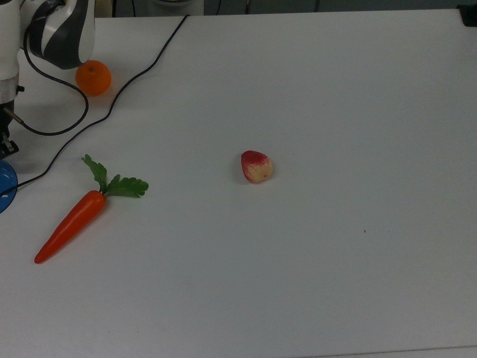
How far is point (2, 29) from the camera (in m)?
0.651
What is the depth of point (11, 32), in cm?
66.6
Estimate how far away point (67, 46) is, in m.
0.722
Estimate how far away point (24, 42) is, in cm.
73.2
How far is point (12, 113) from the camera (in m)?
0.789
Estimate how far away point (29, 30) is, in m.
0.718
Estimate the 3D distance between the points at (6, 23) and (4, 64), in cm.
7.0
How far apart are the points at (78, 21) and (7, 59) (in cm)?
12.6
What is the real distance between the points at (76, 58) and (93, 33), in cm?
5.4
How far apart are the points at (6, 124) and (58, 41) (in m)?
0.182
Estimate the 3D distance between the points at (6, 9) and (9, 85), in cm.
13.0
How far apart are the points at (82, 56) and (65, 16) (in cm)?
6.9
